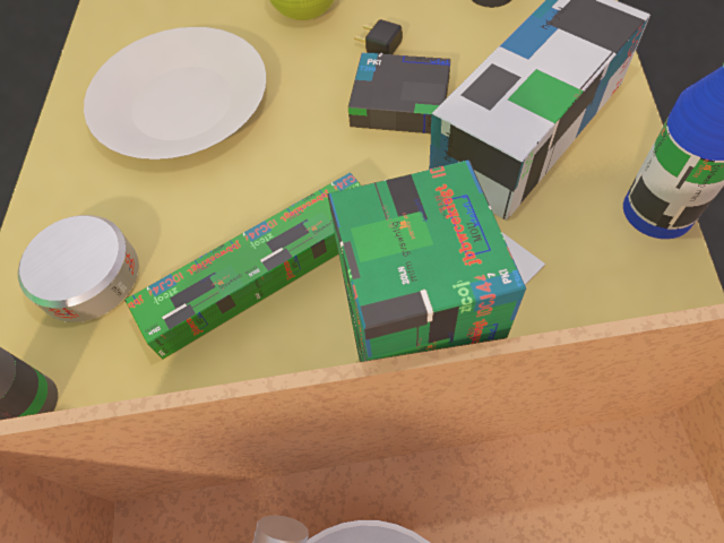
1. For this photo, is the plate at [174, 93] or the point at [330, 239] closer to the camera?
the point at [330, 239]
2. How far is the can at [78, 268] to the point at [234, 112]? No need to be exact.
roughly 21 cm
3. I'm checking: the charger at [381, 37] further than 70 cm from the camera? Yes or no?
no
4. camera to the can at [78, 268] distance pls
No need to be exact.
roughly 45 cm
5. Give an estimate of the distance between the box at [535, 95] and the point at [686, 134]. No need to be exact.
roughly 11 cm
